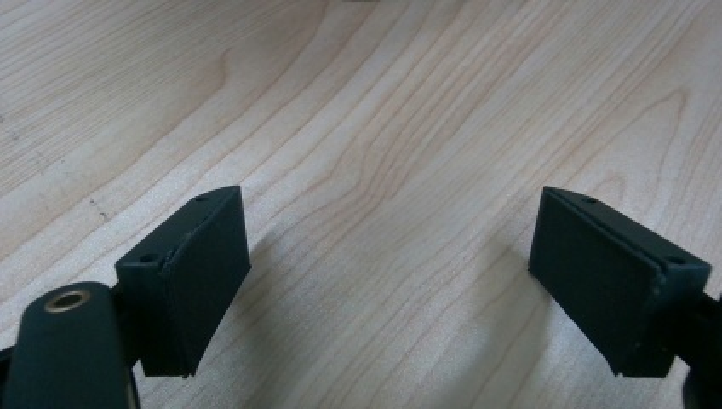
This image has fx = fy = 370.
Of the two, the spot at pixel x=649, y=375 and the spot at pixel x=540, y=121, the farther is the spot at pixel x=540, y=121.
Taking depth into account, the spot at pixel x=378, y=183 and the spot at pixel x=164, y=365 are 7.2 centimeters apart.
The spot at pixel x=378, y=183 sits 11.4 centimeters from the camera.
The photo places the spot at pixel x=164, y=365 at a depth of 6.3 centimeters.
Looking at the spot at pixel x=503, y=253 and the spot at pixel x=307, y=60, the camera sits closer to the spot at pixel x=503, y=253.
